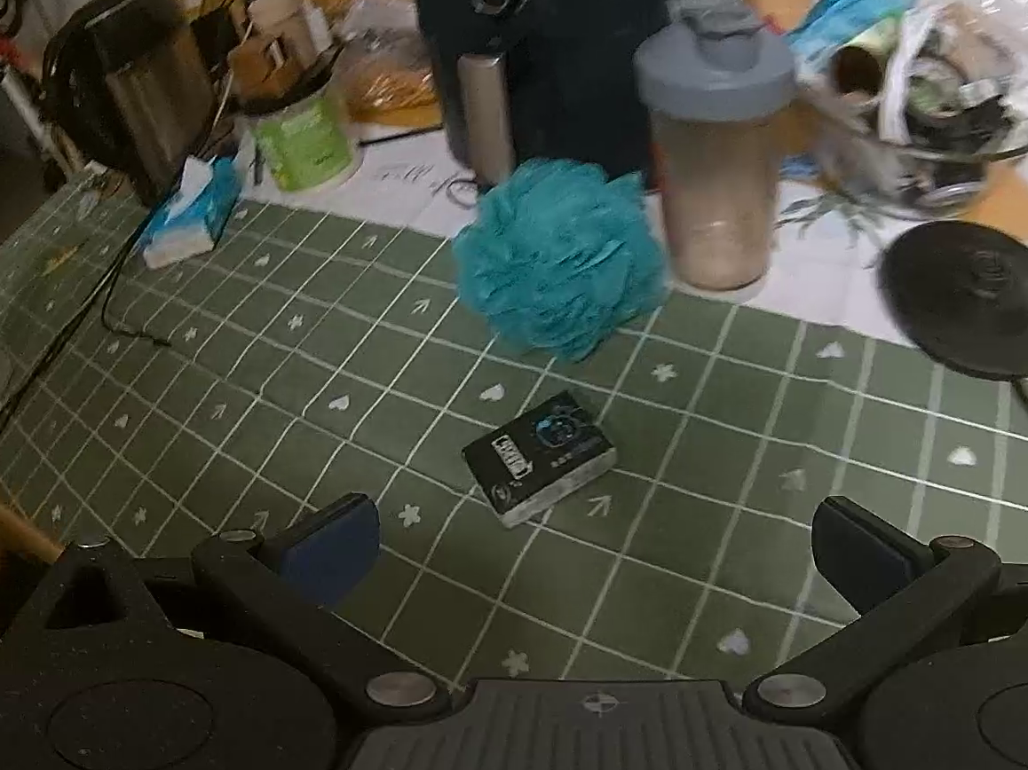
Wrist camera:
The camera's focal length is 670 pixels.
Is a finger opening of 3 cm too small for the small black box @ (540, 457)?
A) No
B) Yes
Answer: B
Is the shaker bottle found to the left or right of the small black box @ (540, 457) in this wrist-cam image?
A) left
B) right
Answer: B
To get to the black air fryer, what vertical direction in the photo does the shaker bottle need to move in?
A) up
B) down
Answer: A
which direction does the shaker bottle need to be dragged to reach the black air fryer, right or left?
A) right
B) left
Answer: B
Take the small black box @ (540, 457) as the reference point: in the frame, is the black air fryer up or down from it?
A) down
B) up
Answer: B
